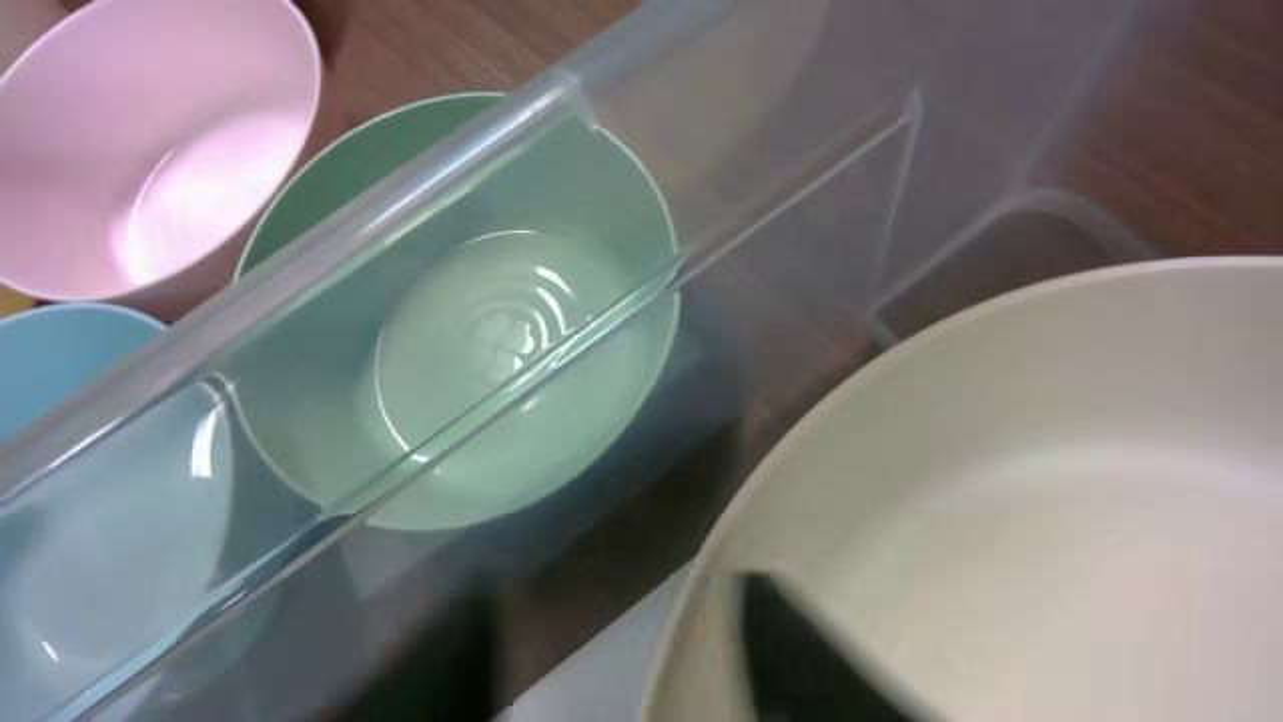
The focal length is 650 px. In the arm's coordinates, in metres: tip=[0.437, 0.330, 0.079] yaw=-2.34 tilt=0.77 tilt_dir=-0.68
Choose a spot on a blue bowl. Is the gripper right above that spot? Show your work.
Blue bowl: at (65, 341)
Going straight down, the gripper lands at: (663, 594)
Error right in the picture ≈ -0.169 m
Error up in the picture ≈ 0.066 m
Picture right, in the arm's axes = (cos(yaw), sin(yaw)) = (cos(-2.34), sin(-2.34)) = (-0.696, -0.718)
Picture up, in the arm's axes = (-sin(yaw), cos(yaw)) = (0.718, -0.696)
Move = error right × picture right + error up × picture up = -0.169 × (-0.696, -0.718) + 0.066 × (0.718, -0.696) = (0.165, 0.075) m
New position = tip + move = (0.437, 0.330) + (0.165, 0.075) = (0.602, 0.405) m
Distance to move = √(0.165² + 0.075²) = 0.181 m
Lined up (within 0.02 m)? 0.181 ≥ 0.02, so no
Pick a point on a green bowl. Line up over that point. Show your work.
Green bowl: at (367, 370)
Going straight down, the gripper lands at: (663, 594)
Error right in the picture ≈ -0.094 m
Error up in the picture ≈ 0.067 m
Picture right, in the arm's axes = (cos(yaw), sin(yaw)) = (cos(-2.34), sin(-2.34)) = (-0.696, -0.718)
Picture up, in the arm's axes = (-sin(yaw), cos(yaw)) = (0.718, -0.696)
Move = error right × picture right + error up × picture up = -0.094 × (-0.696, -0.718) + 0.067 × (0.718, -0.696) = (0.114, 0.021) m
New position = tip + move = (0.437, 0.330) + (0.114, 0.021) = (0.551, 0.351) m
Distance to move = √(0.114² + 0.021²) = 0.116 m
Lined up before the move (within 0.02 m)? 0.116 ≥ 0.02, so no
